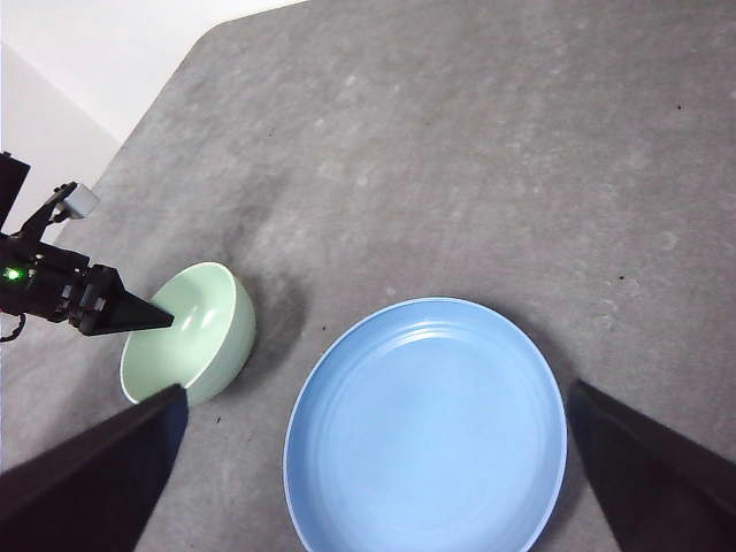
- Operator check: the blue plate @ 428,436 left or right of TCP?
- Right, I think.
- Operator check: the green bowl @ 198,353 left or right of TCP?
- Left, I think.
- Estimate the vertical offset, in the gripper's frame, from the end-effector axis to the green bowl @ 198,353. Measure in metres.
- The gripper should go 0.180 metres down.
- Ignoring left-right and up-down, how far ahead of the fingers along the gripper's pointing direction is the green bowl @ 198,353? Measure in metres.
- I'd say 0.334 metres.
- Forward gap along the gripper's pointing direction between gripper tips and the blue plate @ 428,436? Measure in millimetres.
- About 188 millimetres, forward only.
